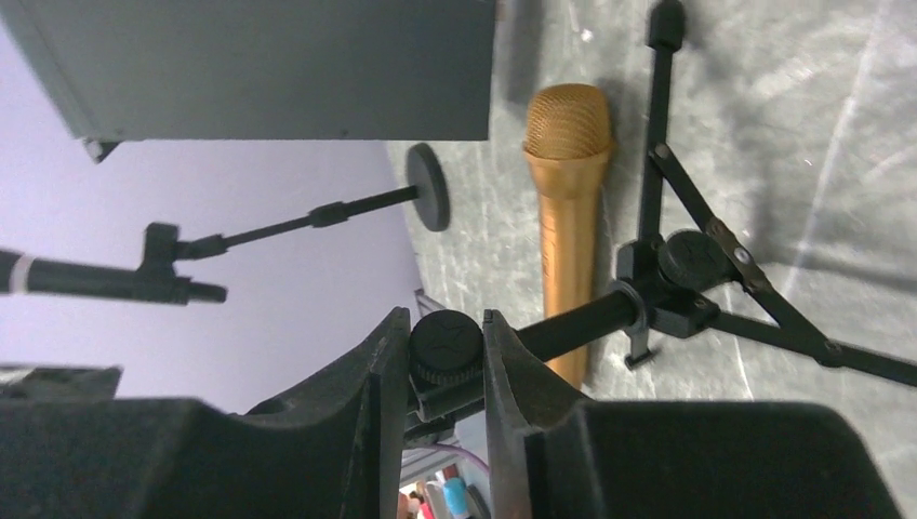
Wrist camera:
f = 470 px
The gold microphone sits 0.132 m from the gripper's fingertips.
